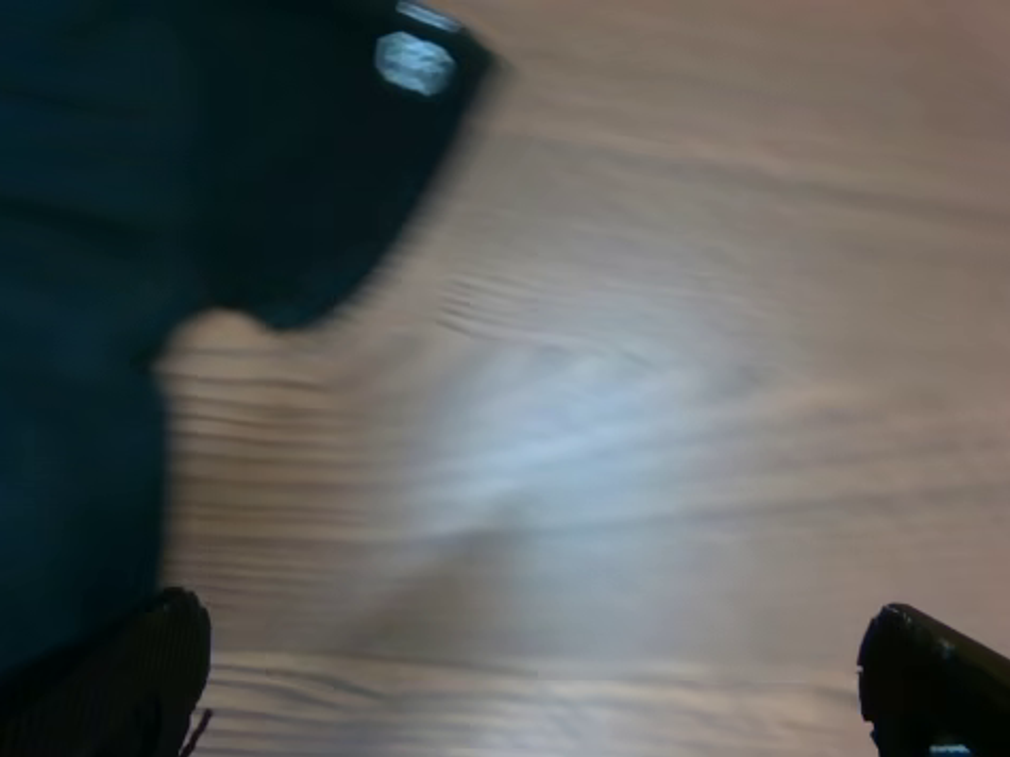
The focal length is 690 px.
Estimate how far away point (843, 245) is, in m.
0.308
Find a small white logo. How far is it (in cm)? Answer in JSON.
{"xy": [413, 60], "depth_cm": 27.1}
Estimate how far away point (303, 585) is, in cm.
25.1
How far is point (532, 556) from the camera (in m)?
0.266
